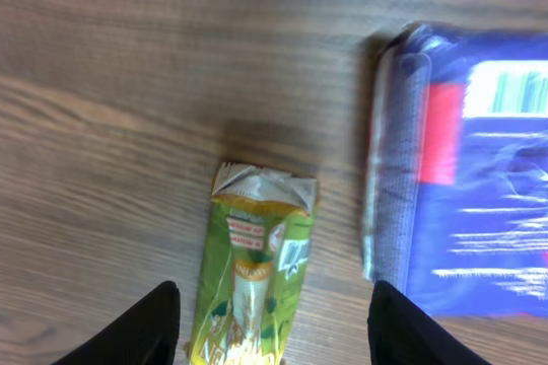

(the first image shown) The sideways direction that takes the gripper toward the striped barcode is right.
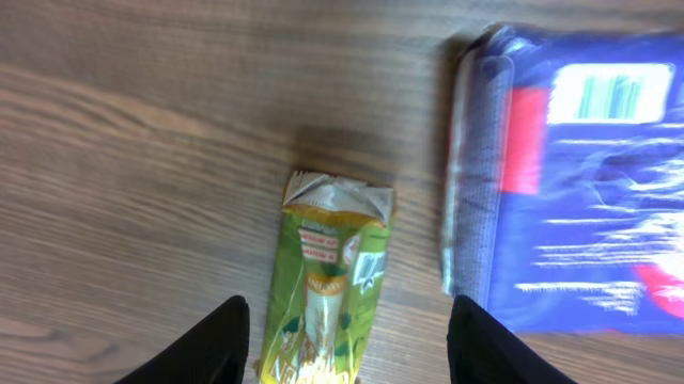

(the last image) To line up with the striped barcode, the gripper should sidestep right.
